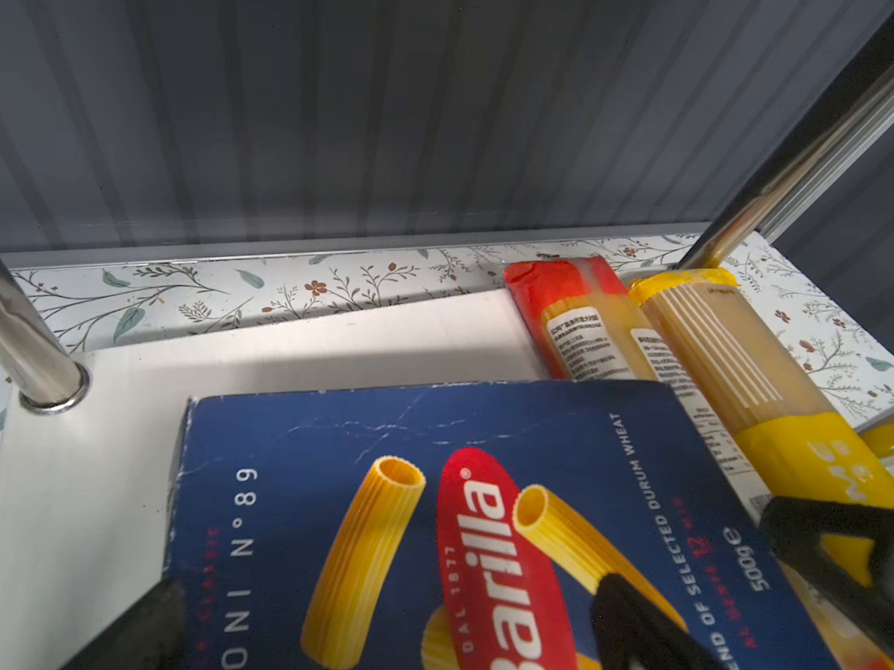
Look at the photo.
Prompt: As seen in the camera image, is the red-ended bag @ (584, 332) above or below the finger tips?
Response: Above

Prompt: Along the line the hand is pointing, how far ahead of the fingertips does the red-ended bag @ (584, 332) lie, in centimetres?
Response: About 17.6 centimetres

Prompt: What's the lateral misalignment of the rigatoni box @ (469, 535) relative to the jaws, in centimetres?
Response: Right 2.7 centimetres

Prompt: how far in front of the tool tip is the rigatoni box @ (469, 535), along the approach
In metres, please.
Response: About 0.035 metres

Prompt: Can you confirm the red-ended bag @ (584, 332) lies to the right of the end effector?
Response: Yes

